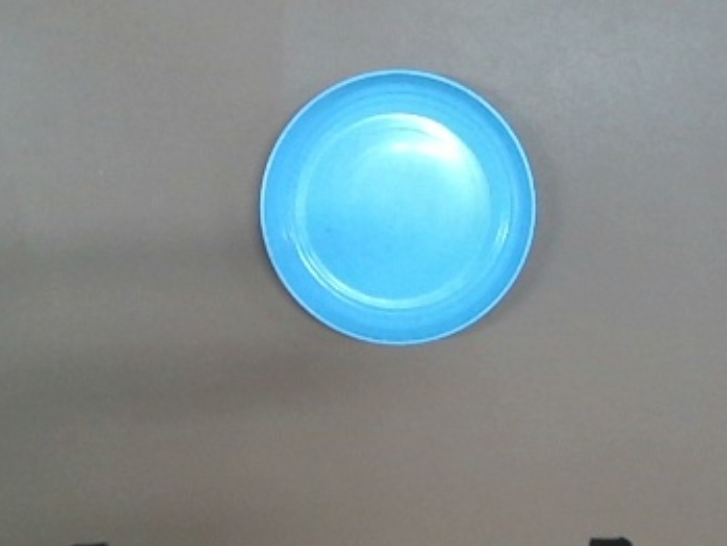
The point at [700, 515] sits 24.6 inches from the camera.
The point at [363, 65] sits 22.9 inches from the camera.
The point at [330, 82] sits 23.1 inches from the camera.
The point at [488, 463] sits 24.7 inches from the camera.
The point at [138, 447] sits 25.4 inches from the camera.
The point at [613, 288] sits 23.6 inches from the camera.
